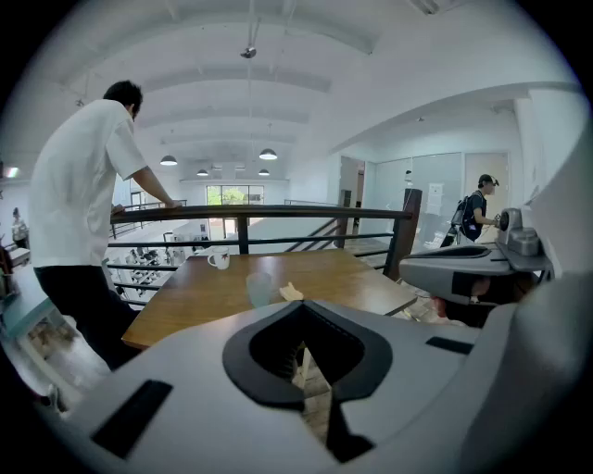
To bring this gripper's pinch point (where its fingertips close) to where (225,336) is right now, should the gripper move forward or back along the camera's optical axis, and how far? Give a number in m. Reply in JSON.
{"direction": "back", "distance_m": 0.054}

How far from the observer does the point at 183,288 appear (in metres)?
0.45

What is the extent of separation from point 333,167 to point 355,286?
3.75 meters

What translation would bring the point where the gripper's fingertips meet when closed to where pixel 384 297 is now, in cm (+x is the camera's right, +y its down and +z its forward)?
(33.9, 20.1, 36.7)

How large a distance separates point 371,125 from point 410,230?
166.7cm

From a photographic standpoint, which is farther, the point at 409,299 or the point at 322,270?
the point at 322,270

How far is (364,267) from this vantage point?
722 millimetres

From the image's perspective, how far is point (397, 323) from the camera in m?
0.06

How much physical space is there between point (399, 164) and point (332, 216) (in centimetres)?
398.5

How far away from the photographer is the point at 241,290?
1.620ft

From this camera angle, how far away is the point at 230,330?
62 millimetres

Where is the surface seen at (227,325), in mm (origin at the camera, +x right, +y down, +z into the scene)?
(-41, 53, 68)

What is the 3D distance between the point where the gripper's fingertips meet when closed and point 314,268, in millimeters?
597

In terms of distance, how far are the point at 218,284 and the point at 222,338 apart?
0.56 m

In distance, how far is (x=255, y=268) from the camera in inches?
26.12

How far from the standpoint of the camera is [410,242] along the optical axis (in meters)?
1.44

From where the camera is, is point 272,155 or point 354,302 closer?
point 354,302

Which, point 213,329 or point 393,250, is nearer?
point 213,329

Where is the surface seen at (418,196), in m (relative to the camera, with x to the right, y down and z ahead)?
(1.379, -0.425, 1.284)

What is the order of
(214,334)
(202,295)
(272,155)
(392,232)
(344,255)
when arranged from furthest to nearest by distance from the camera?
(272,155) > (392,232) > (344,255) > (202,295) > (214,334)

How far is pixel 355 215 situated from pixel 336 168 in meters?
3.12

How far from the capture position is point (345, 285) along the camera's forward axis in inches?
22.05

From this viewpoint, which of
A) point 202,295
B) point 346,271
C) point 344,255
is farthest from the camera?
point 344,255

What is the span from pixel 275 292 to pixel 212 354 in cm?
48.8

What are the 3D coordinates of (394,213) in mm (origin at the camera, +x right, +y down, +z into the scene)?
(956, -203, 1222)

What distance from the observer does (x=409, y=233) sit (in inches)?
55.08

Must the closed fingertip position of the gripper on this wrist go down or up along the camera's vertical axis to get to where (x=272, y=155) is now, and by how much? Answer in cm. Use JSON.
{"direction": "up", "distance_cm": 240.5}
